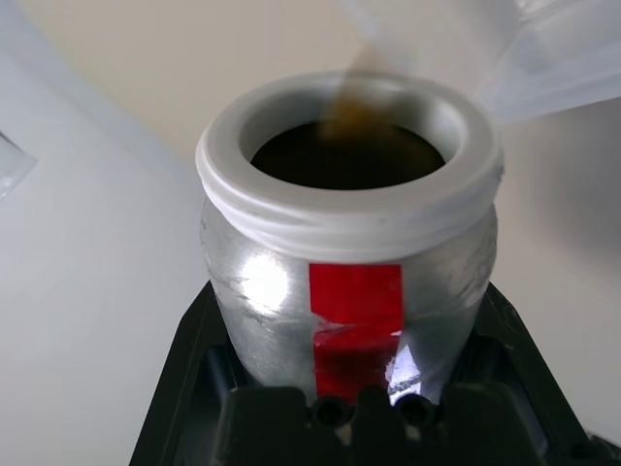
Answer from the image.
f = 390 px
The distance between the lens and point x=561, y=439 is 6cm.
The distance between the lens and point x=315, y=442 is 6cm.
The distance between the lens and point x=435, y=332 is 7cm.
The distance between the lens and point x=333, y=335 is 6cm.
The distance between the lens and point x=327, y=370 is 7cm.
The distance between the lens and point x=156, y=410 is 7cm.
